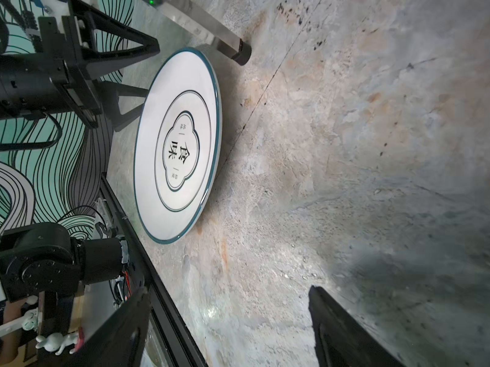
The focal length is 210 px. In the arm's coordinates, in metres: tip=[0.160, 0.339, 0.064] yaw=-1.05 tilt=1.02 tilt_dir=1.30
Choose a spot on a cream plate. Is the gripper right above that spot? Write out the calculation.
Cream plate: pixel (179, 127)
Going straight down, the gripper lands at: (292, 277)
Offset right in the picture ≈ -0.132 m
Offset up in the picture ≈ 0.135 m
Picture right, in the arm's axes = (cos(yaw), sin(yaw)) = (cos(-1.05), sin(-1.05)) = (0.498, -0.867)
Picture up, in the arm's axes = (-sin(yaw), cos(yaw)) = (0.867, 0.498)
Move = offset right × picture right + offset up × picture up = -0.132 × (0.498, -0.867) + 0.135 × (0.867, 0.498) = (0.051, 0.182) m
Target = tip + move = (0.160, 0.339) + (0.051, 0.182) = (0.211, 0.521) m
Distance to move = √(0.051² + 0.182²) = 0.189 m
Lined up (within 0.02 m)? 0.189 ≥ 0.02, so no
